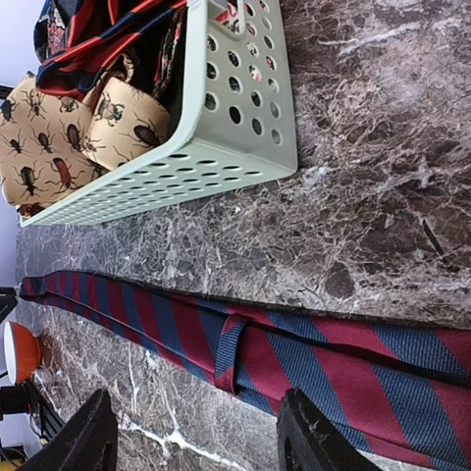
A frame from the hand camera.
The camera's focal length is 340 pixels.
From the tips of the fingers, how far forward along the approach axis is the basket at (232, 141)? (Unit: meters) About 0.072 m.
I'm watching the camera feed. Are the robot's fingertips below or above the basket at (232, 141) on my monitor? Below.
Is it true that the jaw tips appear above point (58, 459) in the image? Yes.
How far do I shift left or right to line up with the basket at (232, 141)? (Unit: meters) Right by 0.014 m.
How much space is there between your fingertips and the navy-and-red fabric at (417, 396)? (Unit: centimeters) About 8.9 cm.
